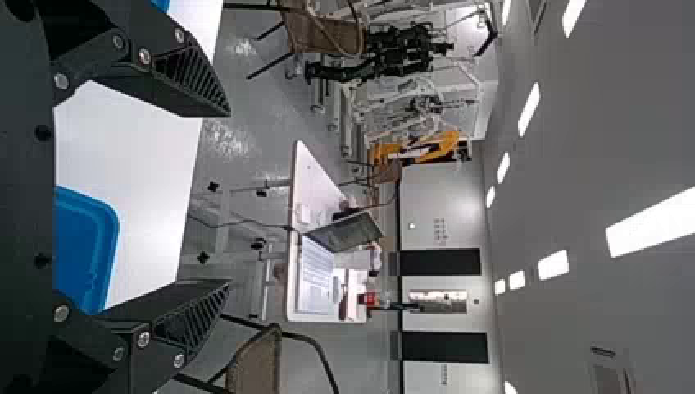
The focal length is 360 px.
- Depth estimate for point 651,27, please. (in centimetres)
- The distance between the lens and point 651,27 is 266.5 cm.
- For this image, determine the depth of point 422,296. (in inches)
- Point 422,296 appears at a camera distance of 314.4 in.
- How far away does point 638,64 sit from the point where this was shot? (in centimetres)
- Point 638,64 has a depth from the camera of 283.5 cm.
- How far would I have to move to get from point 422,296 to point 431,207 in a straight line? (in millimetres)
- The 3D distance between point 422,296 and point 431,207 comes to 2029 mm.
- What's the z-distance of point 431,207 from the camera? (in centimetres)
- The z-distance from the camera to point 431,207 is 831.8 cm.
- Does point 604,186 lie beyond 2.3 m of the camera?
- yep
